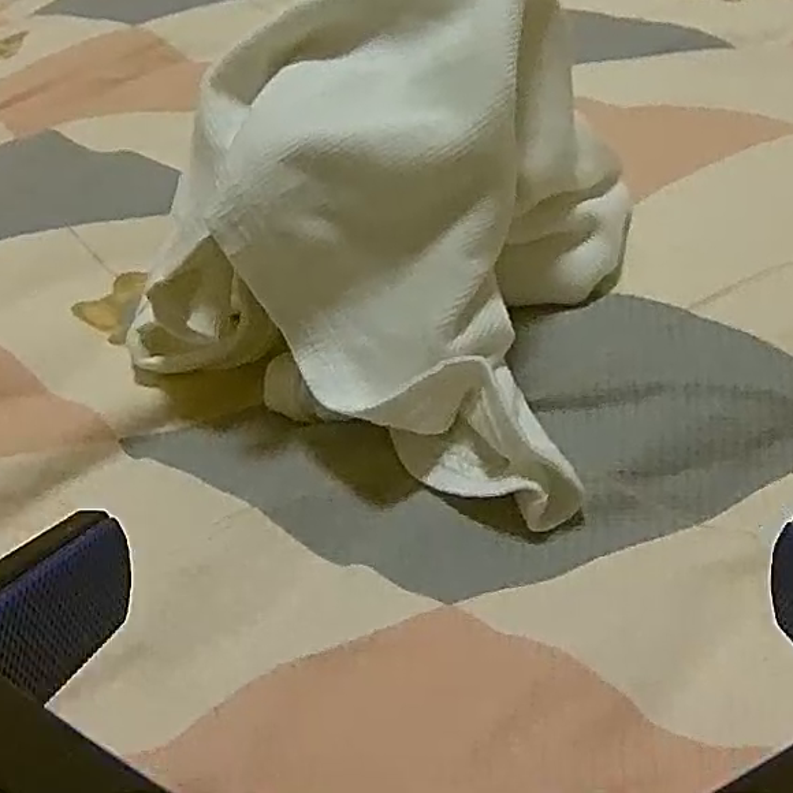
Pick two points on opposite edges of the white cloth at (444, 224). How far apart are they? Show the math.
Real span ≈ 13.1 cm
Edges: (192, 149), (612, 275)
Span in pixels = sqrt((612 - 192)^2 + (275 - 149)^2) = 438 px
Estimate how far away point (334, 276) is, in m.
0.28
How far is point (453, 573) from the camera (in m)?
0.25
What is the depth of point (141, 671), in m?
0.23
